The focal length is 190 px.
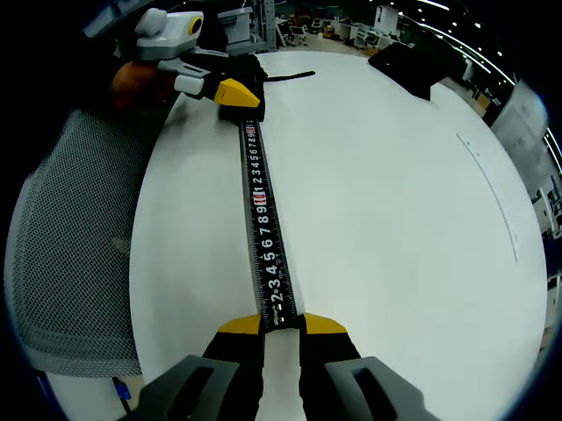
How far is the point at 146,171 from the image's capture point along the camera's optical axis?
0.626 feet

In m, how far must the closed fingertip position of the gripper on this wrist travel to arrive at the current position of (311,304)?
0.018

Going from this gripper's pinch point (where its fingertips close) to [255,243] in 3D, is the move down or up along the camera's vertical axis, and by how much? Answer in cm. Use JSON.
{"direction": "up", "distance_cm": 4.7}

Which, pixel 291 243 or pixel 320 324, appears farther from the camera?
pixel 291 243

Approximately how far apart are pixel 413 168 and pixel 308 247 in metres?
0.163

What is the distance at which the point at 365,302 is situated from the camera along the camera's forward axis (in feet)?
0.420

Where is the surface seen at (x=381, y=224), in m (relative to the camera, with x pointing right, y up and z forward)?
(0.090, -0.003, 0.153)

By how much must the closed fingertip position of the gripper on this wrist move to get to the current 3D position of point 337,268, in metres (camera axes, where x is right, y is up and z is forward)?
(0.039, 0.025, 0.014)

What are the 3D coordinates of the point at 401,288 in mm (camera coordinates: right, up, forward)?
(103, -57, 130)

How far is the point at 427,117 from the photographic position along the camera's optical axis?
22.6 cm

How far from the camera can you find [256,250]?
0.409 ft

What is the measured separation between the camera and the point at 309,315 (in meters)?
0.101

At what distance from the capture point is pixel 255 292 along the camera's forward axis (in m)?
0.134

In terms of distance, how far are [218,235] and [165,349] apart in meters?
0.120

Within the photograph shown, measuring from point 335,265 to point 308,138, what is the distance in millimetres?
142

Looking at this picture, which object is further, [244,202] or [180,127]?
[180,127]

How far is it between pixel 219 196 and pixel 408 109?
13.59 inches

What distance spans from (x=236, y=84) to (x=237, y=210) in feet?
0.465

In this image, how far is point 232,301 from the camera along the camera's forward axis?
0.131m

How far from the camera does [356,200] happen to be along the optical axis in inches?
6.40

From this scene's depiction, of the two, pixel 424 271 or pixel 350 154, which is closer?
pixel 424 271

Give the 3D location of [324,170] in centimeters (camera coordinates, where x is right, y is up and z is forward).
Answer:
(4.1, 5.1, 17.7)

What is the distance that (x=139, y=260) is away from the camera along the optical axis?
0.144 meters

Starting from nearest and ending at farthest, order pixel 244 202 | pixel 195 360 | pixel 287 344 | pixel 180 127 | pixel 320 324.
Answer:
pixel 195 360, pixel 320 324, pixel 287 344, pixel 244 202, pixel 180 127

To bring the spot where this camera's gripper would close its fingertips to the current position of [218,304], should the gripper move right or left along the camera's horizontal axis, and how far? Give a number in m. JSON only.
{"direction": "left", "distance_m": 0.055}

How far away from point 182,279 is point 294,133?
192mm

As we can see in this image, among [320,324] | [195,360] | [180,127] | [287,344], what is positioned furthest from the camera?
[180,127]
